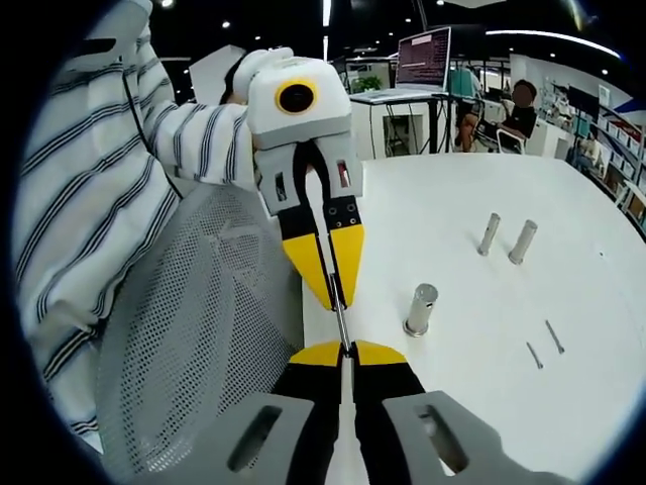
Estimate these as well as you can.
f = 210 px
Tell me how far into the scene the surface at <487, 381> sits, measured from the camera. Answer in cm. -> 14 centimeters, roughly.
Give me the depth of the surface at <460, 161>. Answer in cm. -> The surface at <460, 161> sits about 47 centimeters away.
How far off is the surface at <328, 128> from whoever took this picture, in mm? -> Somewhere near 141 millimeters.
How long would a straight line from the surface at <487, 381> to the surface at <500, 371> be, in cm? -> My estimate is 2 centimeters.
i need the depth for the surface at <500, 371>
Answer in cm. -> The surface at <500, 371> sits about 14 centimeters away.
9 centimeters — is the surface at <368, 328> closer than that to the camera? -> no
